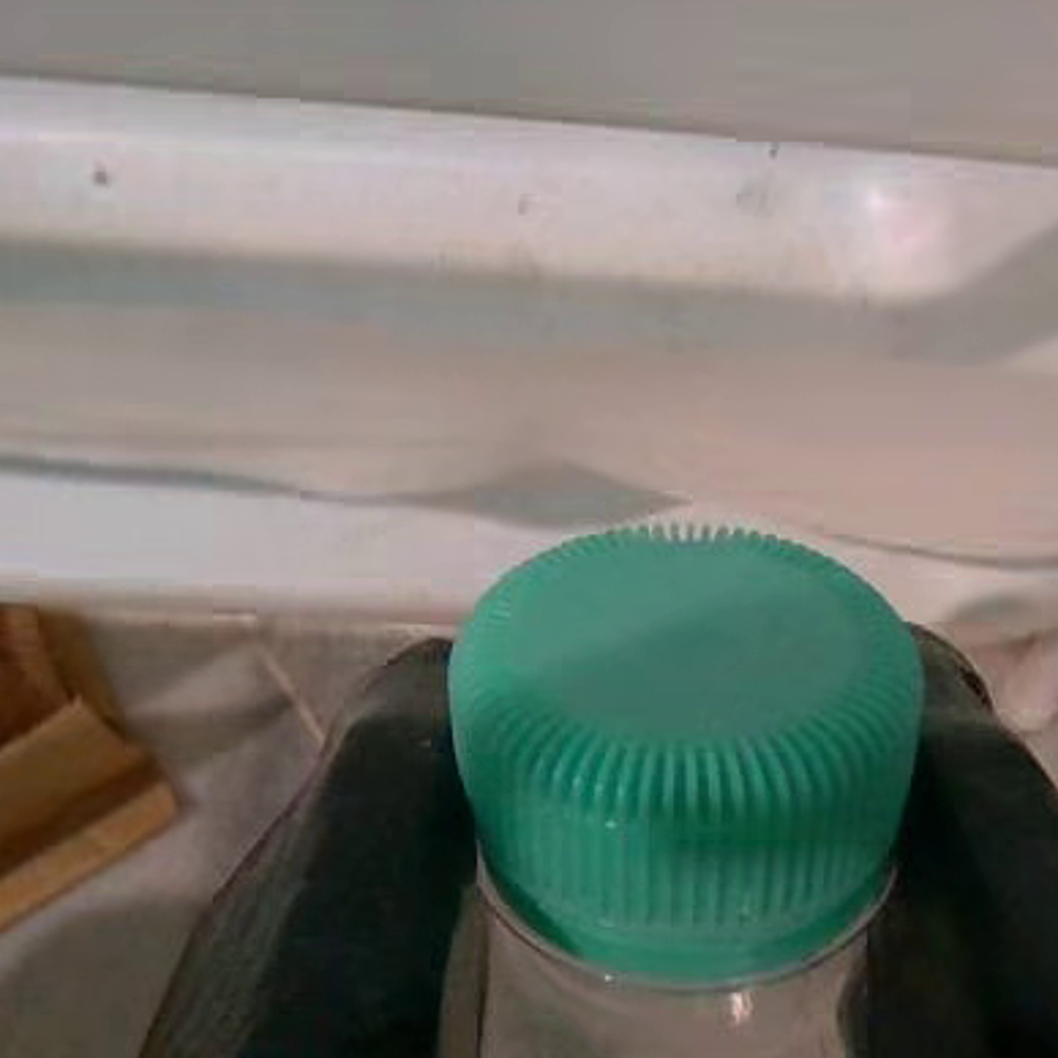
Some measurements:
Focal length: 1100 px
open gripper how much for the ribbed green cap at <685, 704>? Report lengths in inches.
The ribbed green cap at <685, 704>: about 1 in.
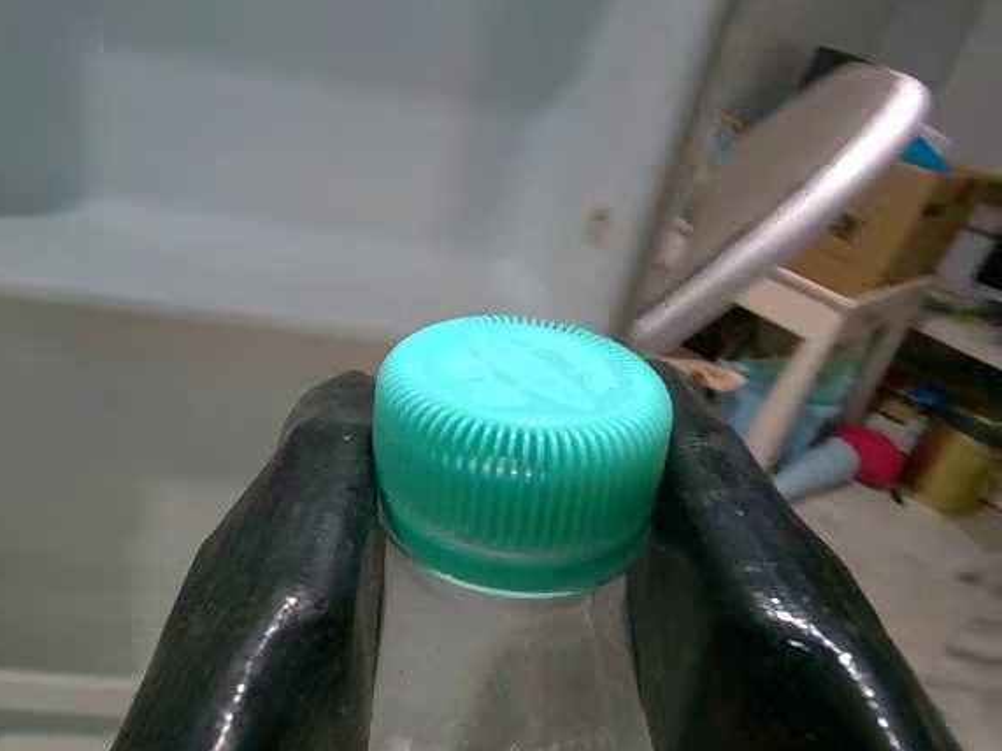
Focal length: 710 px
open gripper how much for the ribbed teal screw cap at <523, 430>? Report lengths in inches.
The ribbed teal screw cap at <523, 430>: about 1 in.
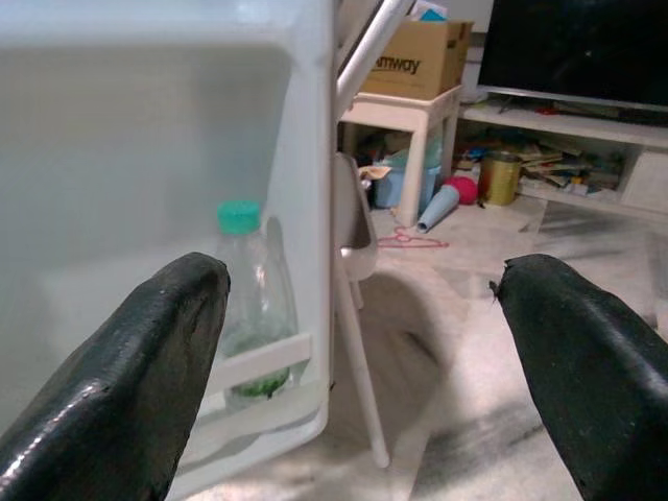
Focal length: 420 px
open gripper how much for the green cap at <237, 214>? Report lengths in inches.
The green cap at <237, 214>: about 1 in.
